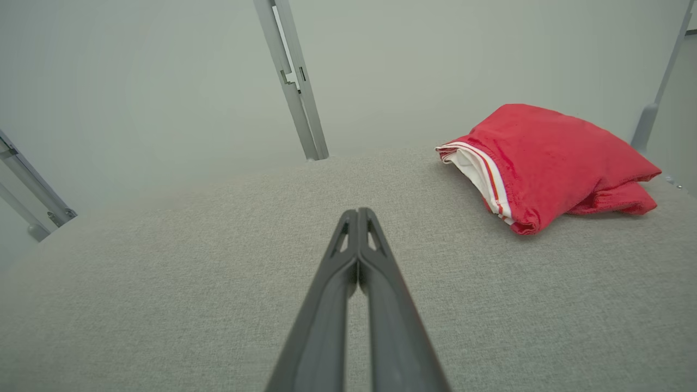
depth from camera for the garment seen at (549, 158) approx. 28.6 cm
From this vantage point, how far off is the point at (259, 81)? approx. 72.8 cm
How far away does the point at (83, 287) sit from the point where this was shot? approx. 34.3 cm
What's the depth of the point at (460, 73) in this frame? approx. 68.9 cm
Given the point at (576, 53) and the point at (389, 268), return the one farther from the camera. the point at (576, 53)
